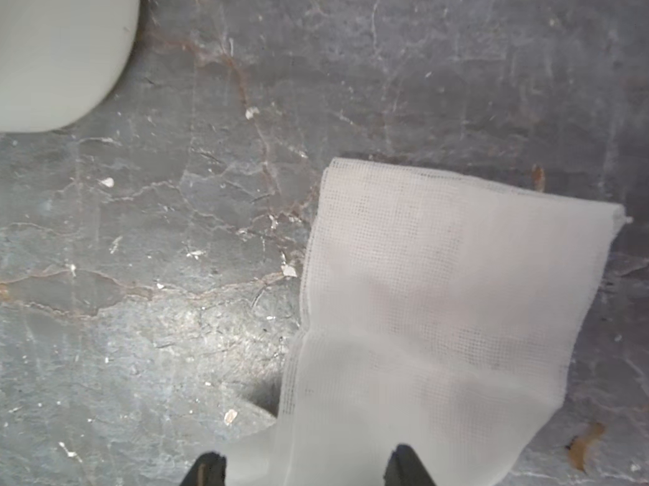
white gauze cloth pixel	[442, 300]
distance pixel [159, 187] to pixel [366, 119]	7.4 cm
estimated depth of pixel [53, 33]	9.8 cm
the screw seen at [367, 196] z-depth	Not in the image
